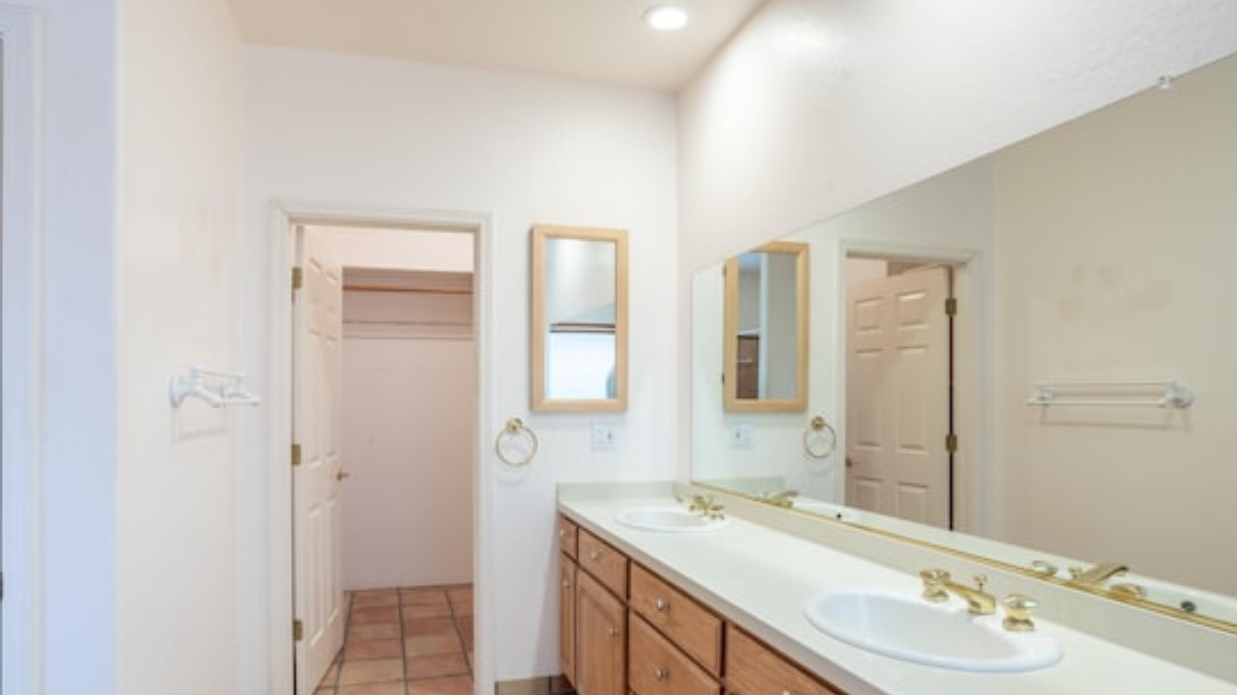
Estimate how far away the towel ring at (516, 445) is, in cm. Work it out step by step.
Edges: (515, 417), (516, 468)
Actual size ≈ 21.1 cm
Apparent size = √((516 - 515)² + (468 - 417)²) = 51 px
Focal length ≈ 660 px
Depth = focal length × actual size / apparent size = 660 × 21.1 / 51 = 273.1 cm
